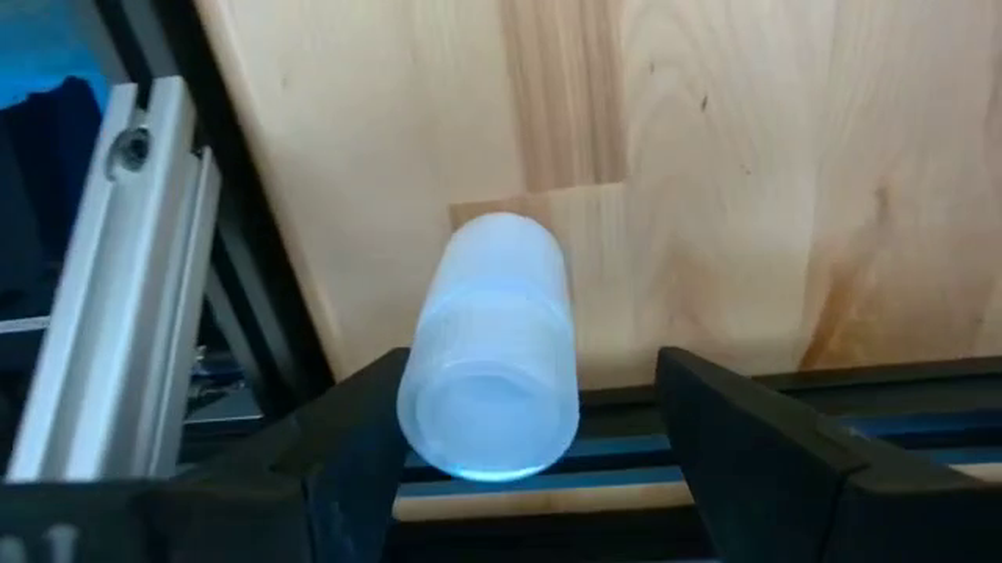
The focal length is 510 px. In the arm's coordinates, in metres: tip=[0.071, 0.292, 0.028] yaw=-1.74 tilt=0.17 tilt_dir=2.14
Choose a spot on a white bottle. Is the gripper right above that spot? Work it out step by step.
White bottle: at (489, 352)
Going straight down, the gripper lands at: (552, 365)
Gap right in the image ≈ -0.010 m
Gap up in the image ≈ 0.017 m
Image right, in the arm's axes = (cos(yaw), sin(yaw)) = (cos(-1.74), sin(-1.74)) = (-0.168, -0.986)
Image up, in the arm's axes = (-sin(yaw), cos(yaw)) = (0.986, -0.168)
Move = gap right × image right + gap up × image up = -0.010 × (-0.168, -0.986) + 0.017 × (0.986, -0.168) = (0.018, 0.007) m
New position = tip + move = (0.071, 0.292) + (0.018, 0.007) = (0.089, 0.299) m
Distance to move = √(0.018² + 0.007²) = 0.019 m
Lined up (within 0.02 m)? 0.019 < 0.02, so yes
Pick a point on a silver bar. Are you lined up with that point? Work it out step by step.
Silver bar: at (110, 266)
Going straight down, the gripper lands at: (552, 365)
Gap right in the image ≈ -0.093 m
Gap up in the image ≈ 0.021 m
Image right, in the arm's axes = (cos(yaw), sin(yaw)) = (cos(-1.74), sin(-1.74)) = (-0.168, -0.986)
Image up, in the arm's axes = (-sin(yaw), cos(yaw)) = (0.986, -0.168)
Move = gap right × image right + gap up × image up = -0.093 × (-0.168, -0.986) + 0.021 × (0.986, -0.168) = (0.036, 0.088) m
New position = tip + move = (0.071, 0.292) + (0.036, 0.088) = (0.107, 0.380) m
Distance to move = √(0.036² + 0.088²) = 0.095 m
Lined up (within 0.02 m)? 0.095 ≥ 0.02, so no
